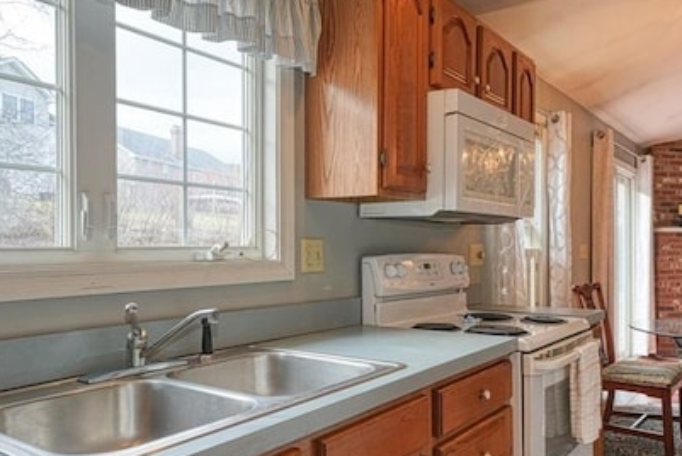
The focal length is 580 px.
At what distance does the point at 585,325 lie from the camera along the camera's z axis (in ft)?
7.34

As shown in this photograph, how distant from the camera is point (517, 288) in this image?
3.19 metres

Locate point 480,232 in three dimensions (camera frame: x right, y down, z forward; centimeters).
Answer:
(74, 2, 307)

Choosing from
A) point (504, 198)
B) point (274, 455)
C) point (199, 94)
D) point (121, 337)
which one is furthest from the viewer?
point (504, 198)

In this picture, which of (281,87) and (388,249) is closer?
(281,87)

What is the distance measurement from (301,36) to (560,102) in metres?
2.87

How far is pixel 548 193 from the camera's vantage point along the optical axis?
3.84m

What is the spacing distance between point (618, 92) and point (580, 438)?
10.9 ft

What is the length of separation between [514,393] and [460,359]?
16.7 inches

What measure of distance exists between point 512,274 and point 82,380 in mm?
2420

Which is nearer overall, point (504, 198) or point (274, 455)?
point (274, 455)

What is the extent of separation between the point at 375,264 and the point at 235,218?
56 centimetres

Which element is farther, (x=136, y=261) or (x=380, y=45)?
(x=380, y=45)

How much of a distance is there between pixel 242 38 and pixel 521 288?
220cm

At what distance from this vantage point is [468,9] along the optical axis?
8.49 ft

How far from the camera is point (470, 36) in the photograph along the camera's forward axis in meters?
2.29

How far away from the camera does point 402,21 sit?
1914mm

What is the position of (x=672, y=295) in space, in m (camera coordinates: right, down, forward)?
(3.81, 0.77, 6.46)

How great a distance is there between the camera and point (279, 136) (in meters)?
1.90

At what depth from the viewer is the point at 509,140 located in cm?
233

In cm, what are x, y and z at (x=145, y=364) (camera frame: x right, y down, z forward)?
(-46, 32, 139)

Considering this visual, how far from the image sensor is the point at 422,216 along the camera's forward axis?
6.98 feet

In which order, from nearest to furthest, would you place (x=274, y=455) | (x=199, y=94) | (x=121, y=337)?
(x=274, y=455)
(x=121, y=337)
(x=199, y=94)
